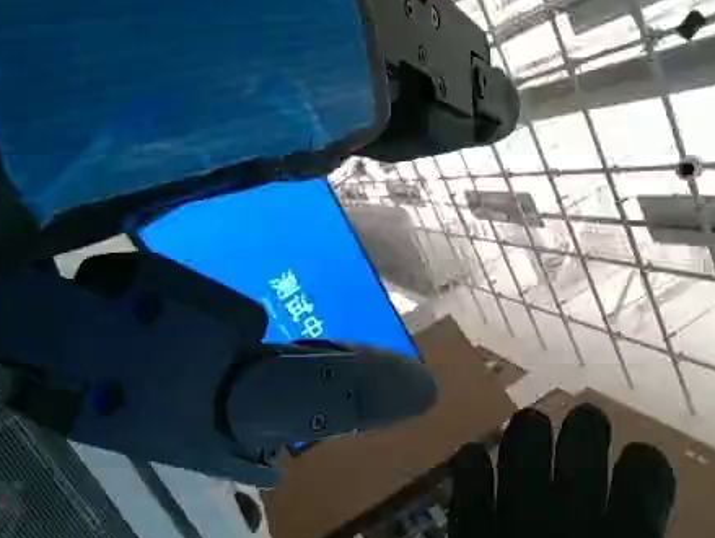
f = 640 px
Estimate depth: point (398, 532). Give it in cm. Digits only.
293.4
What's the distance from my viewpoint to point (54, 537) (cm)? Digits only.
124.9
how far between point (352, 302) and point (279, 193)
Give it in cm. Digits only.
22.0
Please report the distance between the lens and point (279, 193). Give it in cm. Digits only.
101.9
How far is point (279, 191) to point (54, 537) (cm)? Digits only.
83.8
